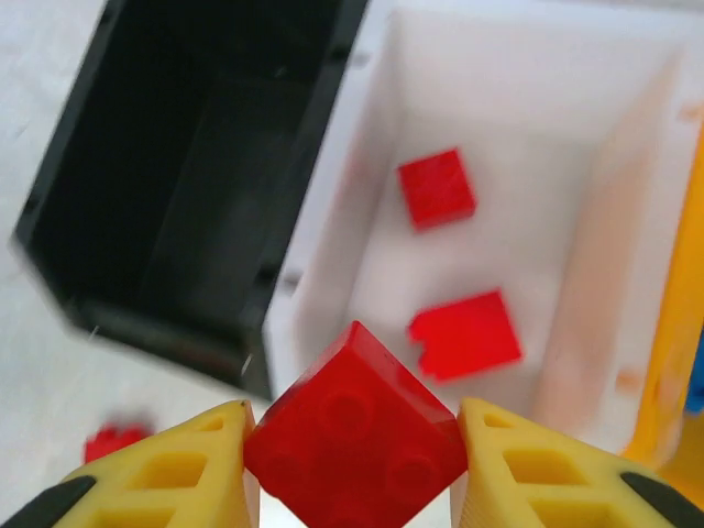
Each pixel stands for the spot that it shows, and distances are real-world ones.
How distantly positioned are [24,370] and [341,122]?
24.9 centimetres

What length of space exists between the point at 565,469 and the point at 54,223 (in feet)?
0.69

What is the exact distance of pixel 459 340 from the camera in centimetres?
18.1

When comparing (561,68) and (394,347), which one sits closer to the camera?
(561,68)

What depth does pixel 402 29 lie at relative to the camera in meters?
0.17

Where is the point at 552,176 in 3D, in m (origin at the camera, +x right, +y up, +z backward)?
(0.103, 0.045, -0.215)

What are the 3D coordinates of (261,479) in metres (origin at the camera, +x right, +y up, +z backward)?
(-0.013, -0.032, -0.064)

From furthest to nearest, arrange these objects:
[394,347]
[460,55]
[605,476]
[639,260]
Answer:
[394,347], [460,55], [639,260], [605,476]

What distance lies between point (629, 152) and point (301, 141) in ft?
0.41

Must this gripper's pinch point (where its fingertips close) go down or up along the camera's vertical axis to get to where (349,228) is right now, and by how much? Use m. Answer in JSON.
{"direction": "up", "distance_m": 0.051}

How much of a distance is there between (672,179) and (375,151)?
0.11m

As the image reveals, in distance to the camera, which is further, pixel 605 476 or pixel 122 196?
pixel 122 196

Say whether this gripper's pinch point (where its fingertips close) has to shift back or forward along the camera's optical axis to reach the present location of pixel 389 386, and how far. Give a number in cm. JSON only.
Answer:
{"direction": "back", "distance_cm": 2.0}

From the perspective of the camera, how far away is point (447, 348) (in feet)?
0.60

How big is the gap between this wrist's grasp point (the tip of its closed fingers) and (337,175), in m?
0.09

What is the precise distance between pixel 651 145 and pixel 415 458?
0.14 m

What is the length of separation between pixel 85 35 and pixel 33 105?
0.06 metres

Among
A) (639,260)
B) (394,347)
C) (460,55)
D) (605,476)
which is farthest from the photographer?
(394,347)

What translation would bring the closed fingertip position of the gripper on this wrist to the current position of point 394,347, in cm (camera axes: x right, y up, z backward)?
(2.2, -0.6, -12.5)

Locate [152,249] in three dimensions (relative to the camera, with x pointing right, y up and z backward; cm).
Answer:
(-11.4, 1.0, -25.1)

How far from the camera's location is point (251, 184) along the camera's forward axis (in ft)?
0.81

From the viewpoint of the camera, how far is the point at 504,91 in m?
0.20

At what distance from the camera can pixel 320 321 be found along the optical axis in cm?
18.1

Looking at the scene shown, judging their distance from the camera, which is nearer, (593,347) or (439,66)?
(593,347)

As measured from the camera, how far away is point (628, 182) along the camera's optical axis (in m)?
0.16

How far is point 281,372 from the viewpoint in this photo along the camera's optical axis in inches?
6.75

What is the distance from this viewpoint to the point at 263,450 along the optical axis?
0.240ft
